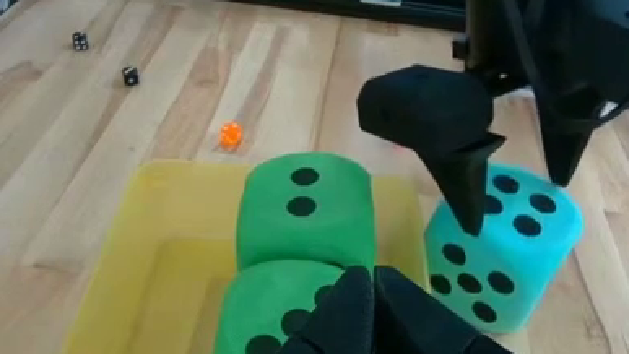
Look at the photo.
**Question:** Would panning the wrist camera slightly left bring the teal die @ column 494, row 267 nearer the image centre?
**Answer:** no

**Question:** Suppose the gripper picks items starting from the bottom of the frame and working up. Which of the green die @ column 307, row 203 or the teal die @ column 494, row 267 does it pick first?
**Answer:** the teal die

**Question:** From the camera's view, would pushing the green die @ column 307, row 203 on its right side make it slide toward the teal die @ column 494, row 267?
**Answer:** no

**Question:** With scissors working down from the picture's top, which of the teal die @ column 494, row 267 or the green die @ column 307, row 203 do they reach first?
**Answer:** the green die

